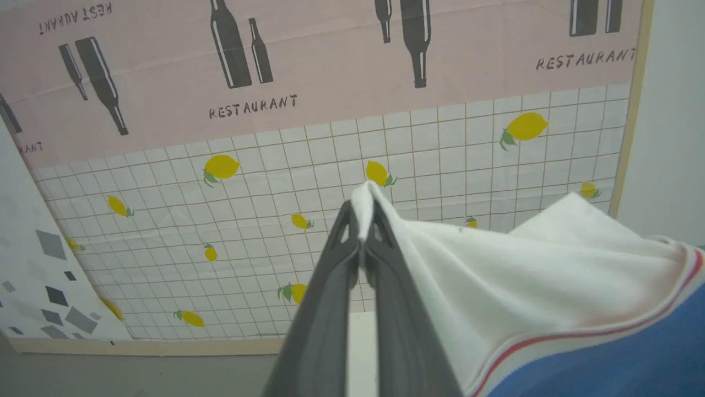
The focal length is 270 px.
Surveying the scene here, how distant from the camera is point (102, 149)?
544 mm

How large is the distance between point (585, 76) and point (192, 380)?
116.2 cm

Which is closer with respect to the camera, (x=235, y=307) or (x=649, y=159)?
(x=649, y=159)

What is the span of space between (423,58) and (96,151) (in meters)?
0.689

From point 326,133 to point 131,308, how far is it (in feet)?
2.475

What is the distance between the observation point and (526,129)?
486 millimetres

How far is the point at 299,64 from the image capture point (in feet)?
1.529

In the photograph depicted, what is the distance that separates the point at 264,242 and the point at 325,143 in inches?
10.77

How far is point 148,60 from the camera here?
0.473m

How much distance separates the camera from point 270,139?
51.7 centimetres

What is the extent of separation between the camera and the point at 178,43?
1.512 ft

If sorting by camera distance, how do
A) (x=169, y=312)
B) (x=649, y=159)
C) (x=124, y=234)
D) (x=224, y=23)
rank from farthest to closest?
1. (x=169, y=312)
2. (x=124, y=234)
3. (x=649, y=159)
4. (x=224, y=23)

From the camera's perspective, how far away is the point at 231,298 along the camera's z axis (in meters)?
0.678

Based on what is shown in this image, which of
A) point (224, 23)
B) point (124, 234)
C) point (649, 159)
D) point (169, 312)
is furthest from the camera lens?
point (169, 312)

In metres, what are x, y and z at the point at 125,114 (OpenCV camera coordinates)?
(-0.447, -0.143, 0.514)

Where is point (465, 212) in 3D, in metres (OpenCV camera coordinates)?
(0.235, 0.051, 0.551)

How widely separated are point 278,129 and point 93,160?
1.396 feet

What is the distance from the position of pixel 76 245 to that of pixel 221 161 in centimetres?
49.3

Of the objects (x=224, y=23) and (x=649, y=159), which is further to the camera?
(x=649, y=159)

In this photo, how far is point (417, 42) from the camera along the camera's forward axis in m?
0.445

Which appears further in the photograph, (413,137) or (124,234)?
(124,234)

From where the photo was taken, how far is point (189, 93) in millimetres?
493

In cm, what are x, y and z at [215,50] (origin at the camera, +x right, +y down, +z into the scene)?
(-23.9, -24.1, 46.3)
